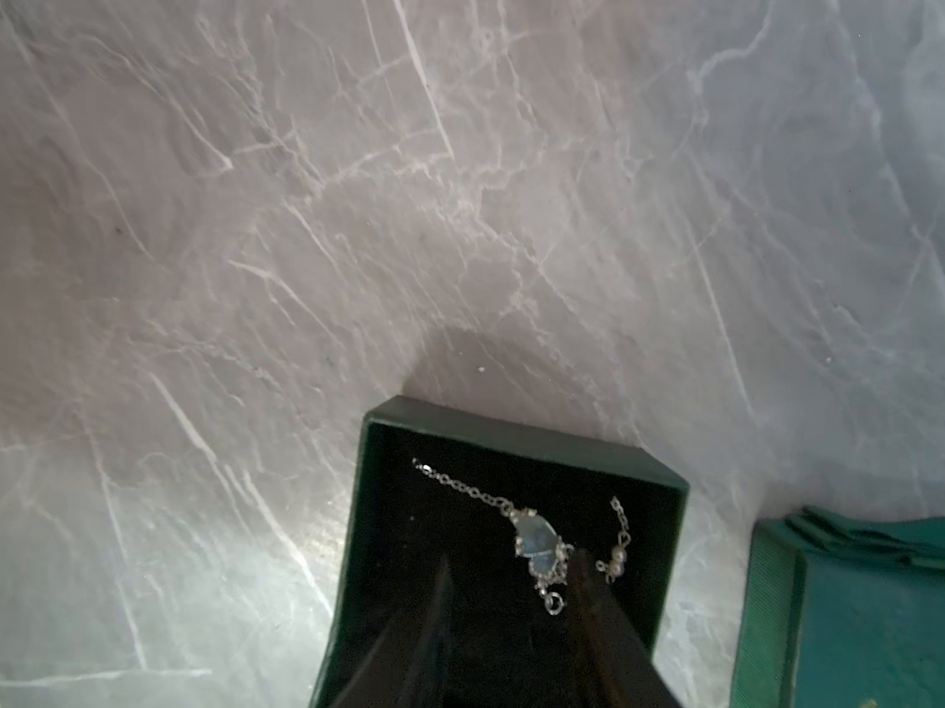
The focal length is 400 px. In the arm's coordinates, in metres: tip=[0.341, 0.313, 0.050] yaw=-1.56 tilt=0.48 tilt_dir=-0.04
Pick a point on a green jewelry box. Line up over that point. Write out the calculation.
Green jewelry box: at (912, 613)
Where the gripper would land: (508, 513)
Error right in the picture: about 0.117 m
Error up in the picture: about -0.021 m
Picture right, in the arm's axes = (cos(yaw), sin(yaw)) = (cos(-1.56), sin(-1.56)) = (0.011, -1.000)
Picture up, in the arm's axes = (-sin(yaw), cos(yaw)) = (1.000, 0.011)
Move = error right * picture right + error up * picture up = 0.117 * (0.011, -1.000) + (-0.021) * (1.000, 0.011) = (-0.020, -0.117) m
New position = tip + move = (0.341, 0.313) + (-0.020, -0.117) = (0.321, 0.196) m
Length of the move = sqrt((-0.020)^2 + (-0.117)^2) = 0.119 m
Already lined up (within 0.02 m)? 0.119 >= 0.02, so no
